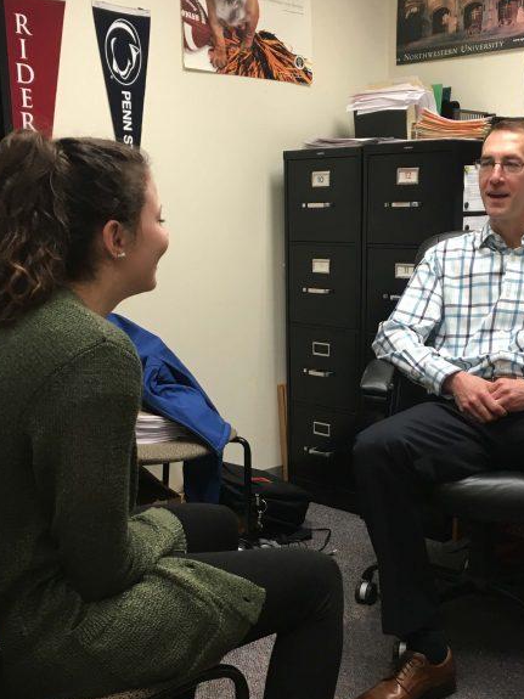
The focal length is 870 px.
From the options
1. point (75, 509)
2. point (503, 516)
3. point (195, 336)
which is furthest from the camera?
point (195, 336)

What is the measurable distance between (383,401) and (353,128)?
1.85 m

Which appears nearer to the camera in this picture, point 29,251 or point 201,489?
point 29,251

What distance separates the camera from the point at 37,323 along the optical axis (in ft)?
3.52

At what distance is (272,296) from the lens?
349 cm

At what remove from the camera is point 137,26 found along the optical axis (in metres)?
2.97

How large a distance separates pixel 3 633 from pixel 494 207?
5.52 ft

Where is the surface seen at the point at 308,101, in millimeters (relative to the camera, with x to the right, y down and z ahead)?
(186, -975, 3515)

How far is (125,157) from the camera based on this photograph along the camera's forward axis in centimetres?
123

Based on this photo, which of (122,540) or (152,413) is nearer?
(122,540)

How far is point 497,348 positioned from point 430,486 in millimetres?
471

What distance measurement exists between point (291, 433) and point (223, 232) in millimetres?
818

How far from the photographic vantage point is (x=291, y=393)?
134 inches

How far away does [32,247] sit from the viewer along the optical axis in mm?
1129

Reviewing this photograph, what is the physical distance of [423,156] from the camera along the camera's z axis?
2.90 m

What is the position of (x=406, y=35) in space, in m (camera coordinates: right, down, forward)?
(0.61, -1.30, 3.70)

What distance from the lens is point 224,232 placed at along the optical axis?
329 centimetres

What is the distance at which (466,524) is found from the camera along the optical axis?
2456 mm

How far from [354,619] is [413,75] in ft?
7.72

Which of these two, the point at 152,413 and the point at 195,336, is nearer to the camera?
the point at 152,413

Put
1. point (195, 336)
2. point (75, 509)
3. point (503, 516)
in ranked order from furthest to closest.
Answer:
point (195, 336) → point (503, 516) → point (75, 509)

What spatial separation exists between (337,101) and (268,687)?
9.27 feet

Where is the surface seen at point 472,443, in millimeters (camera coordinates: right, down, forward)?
(507, 225, 2058)
